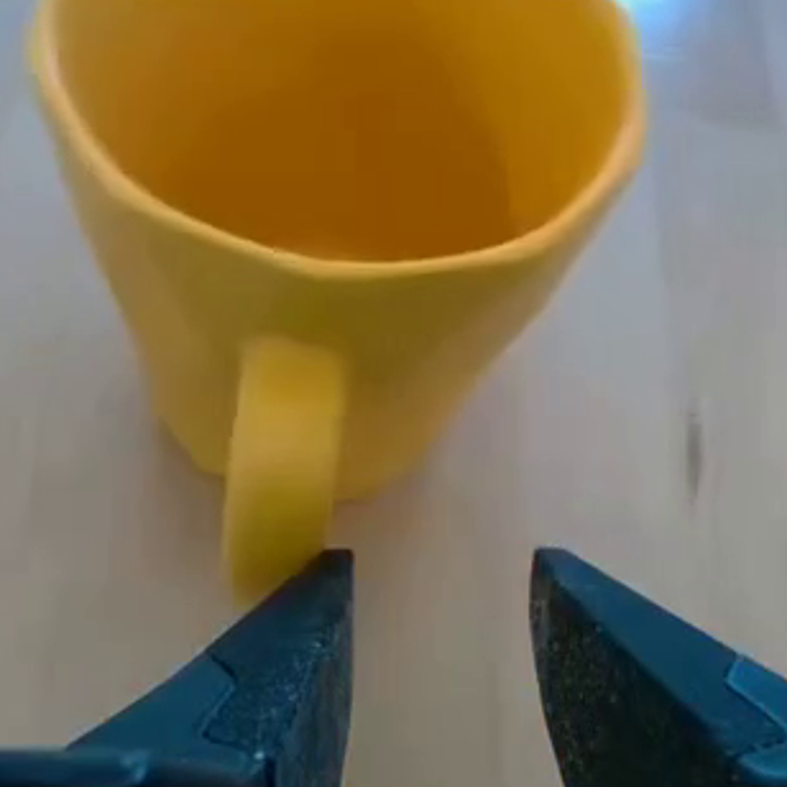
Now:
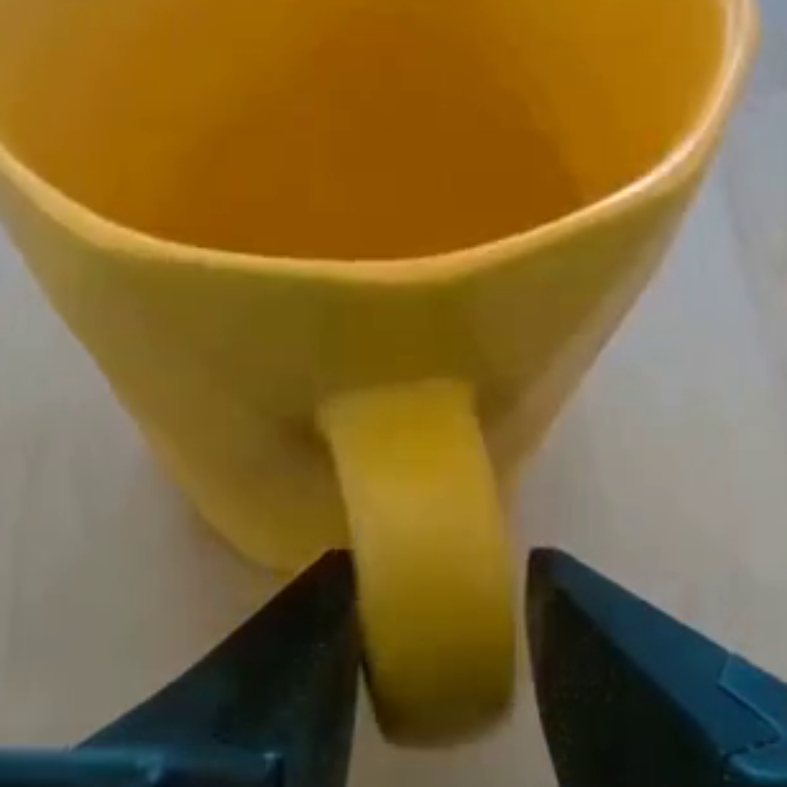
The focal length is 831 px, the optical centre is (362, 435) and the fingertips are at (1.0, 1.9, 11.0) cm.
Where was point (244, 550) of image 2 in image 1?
[197, 461]
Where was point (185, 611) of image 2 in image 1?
[151, 505]
